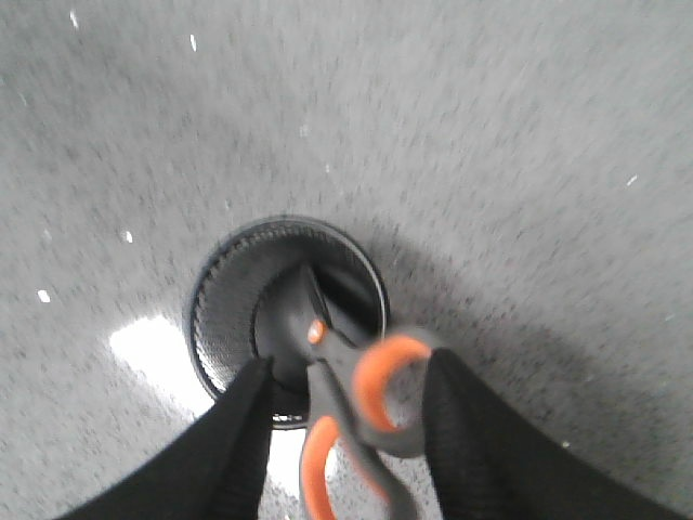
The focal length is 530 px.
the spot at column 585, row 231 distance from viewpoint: 32 centimeters
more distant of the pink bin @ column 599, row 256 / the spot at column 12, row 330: Pink bin not found
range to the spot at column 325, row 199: 34 centimeters
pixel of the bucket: column 221, row 315
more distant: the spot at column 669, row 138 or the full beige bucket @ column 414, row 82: Can't see any full beige bucket
